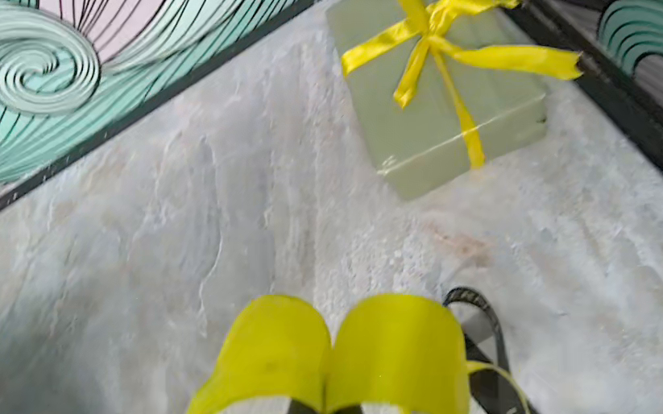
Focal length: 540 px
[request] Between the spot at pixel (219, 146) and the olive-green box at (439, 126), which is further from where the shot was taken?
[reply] the spot at pixel (219, 146)
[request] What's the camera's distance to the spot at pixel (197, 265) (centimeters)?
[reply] 50.6 centimeters
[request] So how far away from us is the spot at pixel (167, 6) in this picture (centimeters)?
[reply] 56.6 centimeters
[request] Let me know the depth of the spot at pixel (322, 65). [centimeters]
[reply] 55.5 centimeters
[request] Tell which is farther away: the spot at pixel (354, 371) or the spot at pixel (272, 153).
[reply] the spot at pixel (272, 153)
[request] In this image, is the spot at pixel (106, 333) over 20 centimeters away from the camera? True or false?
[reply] true
